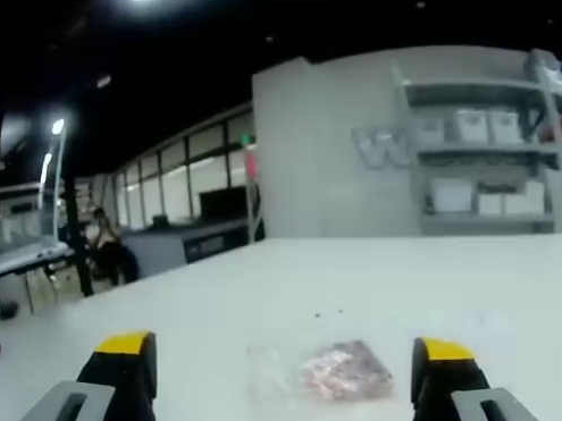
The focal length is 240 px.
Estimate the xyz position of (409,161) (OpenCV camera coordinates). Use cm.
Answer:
(132.0, -52.5, 220.0)

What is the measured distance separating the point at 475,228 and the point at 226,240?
2.415 metres

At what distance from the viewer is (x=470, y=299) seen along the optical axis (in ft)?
0.896

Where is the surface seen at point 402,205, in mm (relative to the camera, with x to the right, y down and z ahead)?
(1233, -63, 2226)

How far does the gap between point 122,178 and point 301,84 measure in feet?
15.567

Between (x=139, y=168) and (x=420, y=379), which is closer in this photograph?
(x=420, y=379)

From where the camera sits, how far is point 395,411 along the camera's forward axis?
12.4cm

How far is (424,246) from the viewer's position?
2.134ft

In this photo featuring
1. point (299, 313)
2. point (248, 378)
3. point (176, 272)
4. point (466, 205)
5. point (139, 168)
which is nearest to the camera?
point (248, 378)

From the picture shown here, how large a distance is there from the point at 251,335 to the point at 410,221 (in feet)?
7.662

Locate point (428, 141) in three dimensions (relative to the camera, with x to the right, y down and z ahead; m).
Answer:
(1.243, -0.609, 1.700)

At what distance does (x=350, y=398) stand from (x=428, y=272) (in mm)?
375

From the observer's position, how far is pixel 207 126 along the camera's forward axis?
3.812 metres

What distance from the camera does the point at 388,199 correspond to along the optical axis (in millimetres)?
2293

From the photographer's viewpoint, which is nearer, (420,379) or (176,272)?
(420,379)

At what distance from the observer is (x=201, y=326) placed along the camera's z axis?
1.014ft

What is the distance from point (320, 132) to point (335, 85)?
0.625m

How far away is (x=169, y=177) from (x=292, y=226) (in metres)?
2.889

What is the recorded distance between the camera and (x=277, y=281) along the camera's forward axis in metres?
0.497

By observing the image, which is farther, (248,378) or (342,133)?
(342,133)

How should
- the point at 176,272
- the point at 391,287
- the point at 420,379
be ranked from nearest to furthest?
the point at 420,379
the point at 391,287
the point at 176,272

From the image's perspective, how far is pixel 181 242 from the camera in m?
1.967

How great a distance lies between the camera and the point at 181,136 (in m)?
4.067
